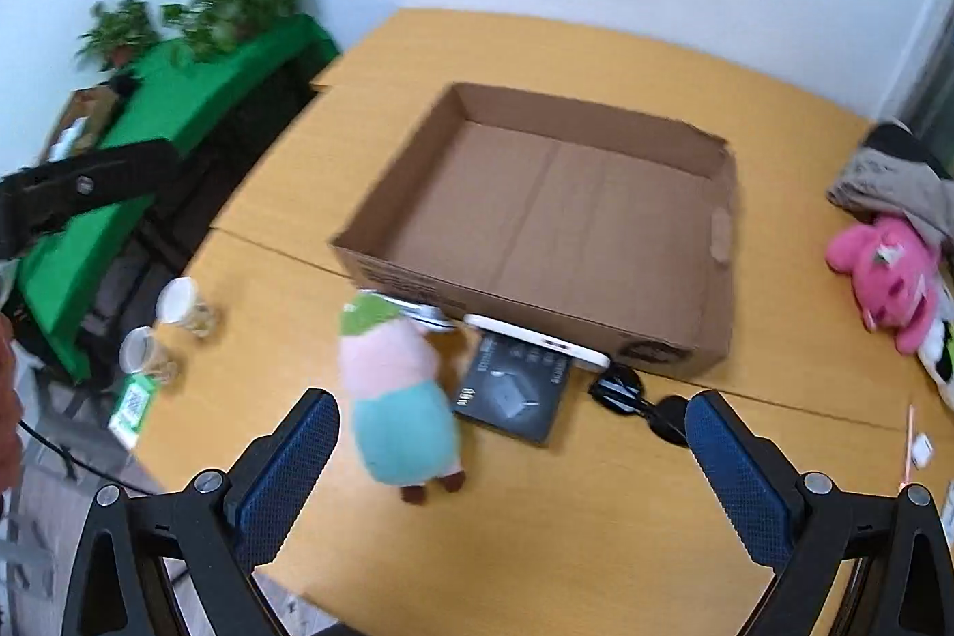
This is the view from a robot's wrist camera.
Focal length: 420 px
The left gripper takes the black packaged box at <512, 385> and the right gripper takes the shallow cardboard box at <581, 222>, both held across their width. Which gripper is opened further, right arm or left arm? Right arm.
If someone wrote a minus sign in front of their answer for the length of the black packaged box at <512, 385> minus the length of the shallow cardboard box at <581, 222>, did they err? No.
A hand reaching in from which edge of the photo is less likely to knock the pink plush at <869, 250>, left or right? Left.
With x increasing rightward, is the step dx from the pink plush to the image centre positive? No.
